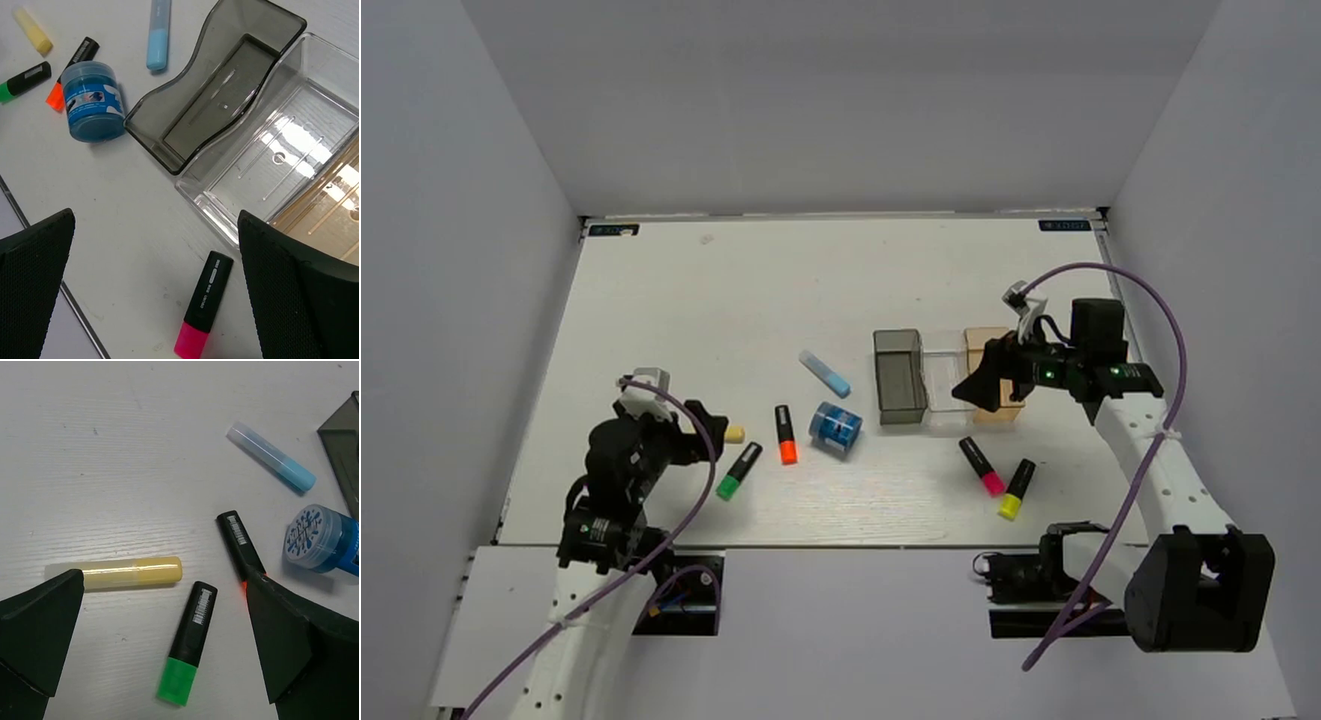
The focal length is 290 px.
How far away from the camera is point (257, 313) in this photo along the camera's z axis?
0.386 feet

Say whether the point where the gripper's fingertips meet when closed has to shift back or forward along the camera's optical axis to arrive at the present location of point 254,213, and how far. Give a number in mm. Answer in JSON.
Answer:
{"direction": "forward", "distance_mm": 136}

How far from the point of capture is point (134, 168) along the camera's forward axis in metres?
0.343

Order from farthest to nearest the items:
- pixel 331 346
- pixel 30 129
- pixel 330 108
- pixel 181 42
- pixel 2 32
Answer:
pixel 2 32, pixel 30 129, pixel 181 42, pixel 330 108, pixel 331 346

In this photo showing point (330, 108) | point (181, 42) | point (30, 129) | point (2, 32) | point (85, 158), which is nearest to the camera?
point (330, 108)

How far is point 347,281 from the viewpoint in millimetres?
65

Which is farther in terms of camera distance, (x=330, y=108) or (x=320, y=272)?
(x=330, y=108)

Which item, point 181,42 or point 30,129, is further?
point 30,129

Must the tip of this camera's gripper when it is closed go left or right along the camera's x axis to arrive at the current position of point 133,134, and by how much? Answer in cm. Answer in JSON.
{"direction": "left", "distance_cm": 3.1}

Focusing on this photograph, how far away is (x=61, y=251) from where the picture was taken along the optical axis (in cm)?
12.9

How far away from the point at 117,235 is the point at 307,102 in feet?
0.801

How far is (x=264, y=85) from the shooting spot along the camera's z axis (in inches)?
9.64

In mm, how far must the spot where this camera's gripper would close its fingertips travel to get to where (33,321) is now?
70

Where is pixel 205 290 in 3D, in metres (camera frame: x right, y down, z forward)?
(0.024, 0.106, 0.278)

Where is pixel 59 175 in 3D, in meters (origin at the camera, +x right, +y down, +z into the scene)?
(-0.161, -0.005, 0.386)

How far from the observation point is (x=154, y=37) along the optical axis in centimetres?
33.9

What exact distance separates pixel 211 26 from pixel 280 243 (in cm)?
23.0

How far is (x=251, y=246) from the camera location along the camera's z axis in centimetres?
12.7

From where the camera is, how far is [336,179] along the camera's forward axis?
26.2cm

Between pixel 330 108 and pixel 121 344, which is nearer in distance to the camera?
pixel 330 108

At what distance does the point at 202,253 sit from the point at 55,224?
200 millimetres

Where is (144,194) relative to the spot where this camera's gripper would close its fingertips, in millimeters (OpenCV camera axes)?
(-27, -2, 185)

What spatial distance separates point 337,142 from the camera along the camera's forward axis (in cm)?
26.7

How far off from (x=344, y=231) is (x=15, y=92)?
462 millimetres

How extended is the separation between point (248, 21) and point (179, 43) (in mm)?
103

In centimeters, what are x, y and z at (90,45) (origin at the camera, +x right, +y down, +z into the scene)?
(-11.9, -17.7, 38.4)
